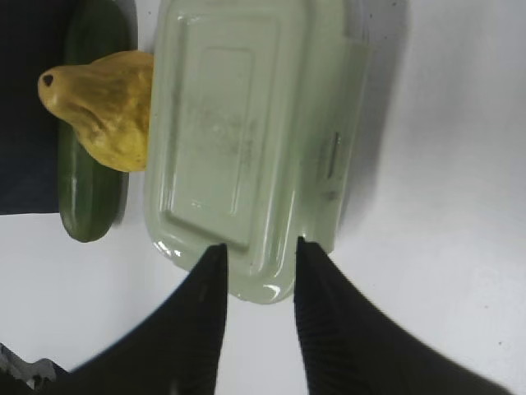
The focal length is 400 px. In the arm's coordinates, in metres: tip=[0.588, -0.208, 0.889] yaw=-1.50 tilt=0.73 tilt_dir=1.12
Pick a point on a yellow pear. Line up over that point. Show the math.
Yellow pear: pixel (103, 96)
Where the gripper would land: (381, 218)
Gap right in the image ≈ -0.137 m
Gap up in the image ≈ 0.064 m
Image right, in the arm's axes = (cos(yaw), sin(yaw)) = (cos(-1.50), sin(-1.50)) = (0.071, -0.997)
Image up, in the arm's axes = (-sin(yaw), cos(yaw)) = (0.997, 0.071)
Move = gap right × image right + gap up × image up = -0.137 × (0.071, -0.997) + 0.064 × (0.997, 0.071) = (0.054, 0.141) m
Goal = tip + move = (0.588, -0.208) + (0.054, 0.141) = (0.642, -0.067) m
Distance to move = √(0.054² + 0.141²) = 0.151 m
Lined up to begin with (within 0.02 m)? 0.151 ≥ 0.02, so no
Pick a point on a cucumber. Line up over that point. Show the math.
Cucumber: pixel (90, 187)
Where the gripper would land: (381, 218)
Gap right in the image ≈ -0.201 m
Gap up in the image ≈ 0.008 m
Image right, in the arm's axes = (cos(yaw), sin(yaw)) = (cos(-1.50), sin(-1.50)) = (0.071, -0.997)
Image up, in the arm's axes = (-sin(yaw), cos(yaw)) = (0.997, 0.071)
Move = gap right × image right + gap up × image up = -0.201 × (0.071, -0.997) + 0.008 × (0.997, 0.071) = (-0.006, 0.201) m
Goal = tip + move = (0.588, -0.208) + (-0.006, 0.201) = (0.582, -0.007) m
Distance to move = √((-0.006)² + 0.201²) = 0.201 m
Lined up to begin with (within 0.02 m)? 0.201 ≥ 0.02, so no
